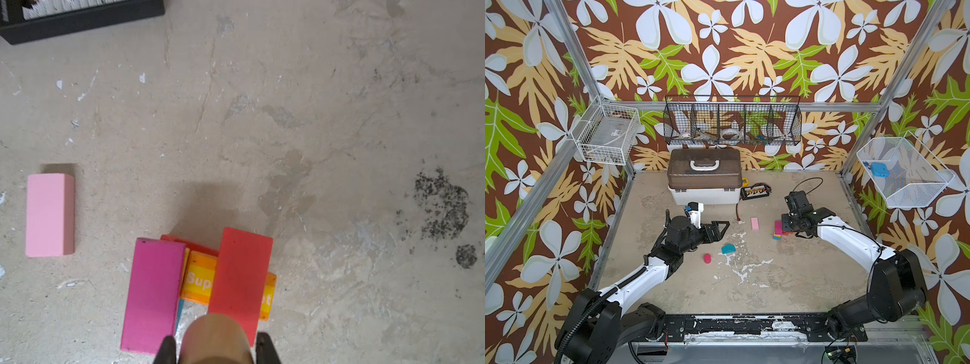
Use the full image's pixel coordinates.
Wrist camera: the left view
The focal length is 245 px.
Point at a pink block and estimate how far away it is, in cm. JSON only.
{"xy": [49, 214], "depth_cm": 18.8}
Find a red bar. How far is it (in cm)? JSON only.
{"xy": [240, 274], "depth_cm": 14.2}
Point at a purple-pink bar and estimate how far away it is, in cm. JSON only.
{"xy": [152, 293], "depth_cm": 14.0}
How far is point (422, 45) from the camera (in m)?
0.219
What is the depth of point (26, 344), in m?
0.195
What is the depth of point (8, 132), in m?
0.208
